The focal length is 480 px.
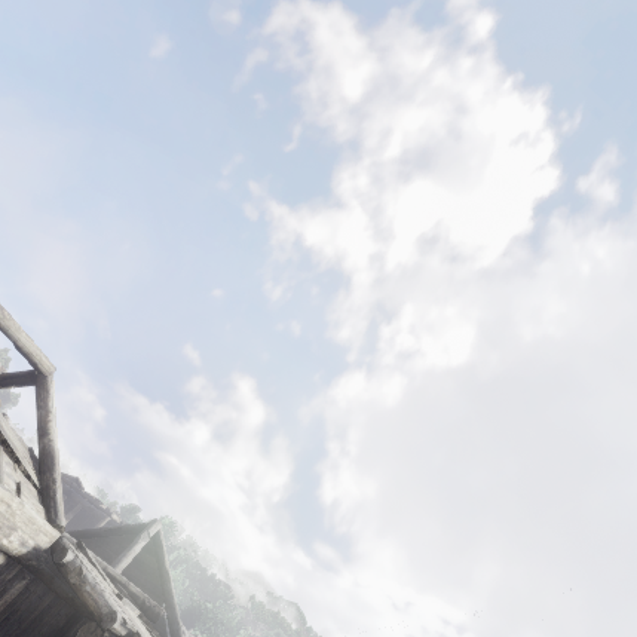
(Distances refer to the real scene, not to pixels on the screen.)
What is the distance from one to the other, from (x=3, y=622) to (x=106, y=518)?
2651 cm

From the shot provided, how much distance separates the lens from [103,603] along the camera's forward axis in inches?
345

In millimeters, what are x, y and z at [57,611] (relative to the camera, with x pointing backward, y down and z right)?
(-10211, 6720, -5938)

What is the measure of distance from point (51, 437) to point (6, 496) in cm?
313

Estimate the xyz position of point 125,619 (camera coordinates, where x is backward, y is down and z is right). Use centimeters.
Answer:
(-859, 587, -372)

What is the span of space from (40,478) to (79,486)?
2914 cm

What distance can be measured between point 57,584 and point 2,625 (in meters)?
1.14

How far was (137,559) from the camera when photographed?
1836 centimetres

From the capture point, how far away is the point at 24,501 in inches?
363

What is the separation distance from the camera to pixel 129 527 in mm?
19261

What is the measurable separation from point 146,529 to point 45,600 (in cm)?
889

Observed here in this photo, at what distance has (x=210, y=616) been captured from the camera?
4409 cm

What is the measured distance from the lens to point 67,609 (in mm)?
10458

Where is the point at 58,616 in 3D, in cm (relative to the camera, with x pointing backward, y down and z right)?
(-1027, 691, -595)

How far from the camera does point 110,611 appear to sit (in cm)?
852

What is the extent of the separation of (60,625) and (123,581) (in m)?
2.35

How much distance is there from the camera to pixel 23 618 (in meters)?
9.46

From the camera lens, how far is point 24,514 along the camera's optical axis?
9.07 meters
